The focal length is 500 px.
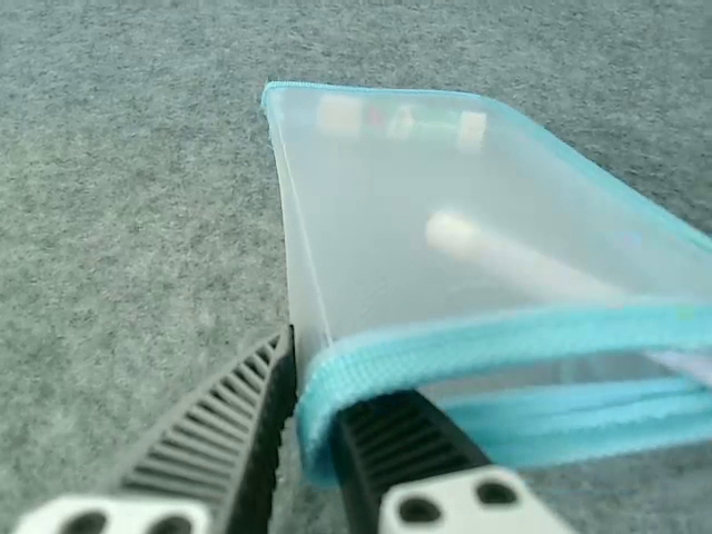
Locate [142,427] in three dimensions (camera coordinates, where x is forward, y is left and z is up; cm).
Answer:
(17.7, 7.5, -5.5)

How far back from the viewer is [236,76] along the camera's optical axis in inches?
10.86

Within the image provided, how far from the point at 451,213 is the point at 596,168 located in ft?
0.272

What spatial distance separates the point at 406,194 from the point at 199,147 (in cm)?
10.4

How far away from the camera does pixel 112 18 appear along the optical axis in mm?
298

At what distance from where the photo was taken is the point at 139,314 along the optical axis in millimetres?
198

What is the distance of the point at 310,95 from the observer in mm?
269

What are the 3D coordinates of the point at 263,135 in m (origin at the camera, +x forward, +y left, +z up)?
(0.249, 0.046, 0.067)

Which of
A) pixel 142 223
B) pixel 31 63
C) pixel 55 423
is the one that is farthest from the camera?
pixel 31 63

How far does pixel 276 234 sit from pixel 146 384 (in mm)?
79

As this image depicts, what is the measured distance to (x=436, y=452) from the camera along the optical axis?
3.37 inches

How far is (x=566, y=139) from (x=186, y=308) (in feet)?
0.653

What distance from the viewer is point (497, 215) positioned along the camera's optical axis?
8.57 inches

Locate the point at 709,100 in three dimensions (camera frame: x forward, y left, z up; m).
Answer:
(0.264, -0.186, 0.089)

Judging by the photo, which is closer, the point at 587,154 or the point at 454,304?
the point at 454,304

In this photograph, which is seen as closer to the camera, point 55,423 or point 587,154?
point 55,423

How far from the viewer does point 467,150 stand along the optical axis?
9.46 inches

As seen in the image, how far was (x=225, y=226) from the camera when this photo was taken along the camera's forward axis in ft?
0.721

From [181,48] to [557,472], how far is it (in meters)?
0.279

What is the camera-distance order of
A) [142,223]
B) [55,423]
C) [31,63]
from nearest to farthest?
[55,423] < [142,223] < [31,63]

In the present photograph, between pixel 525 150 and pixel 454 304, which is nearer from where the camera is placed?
pixel 454 304

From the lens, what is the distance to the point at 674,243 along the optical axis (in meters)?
0.212

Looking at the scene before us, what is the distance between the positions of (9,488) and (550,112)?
0.929 feet
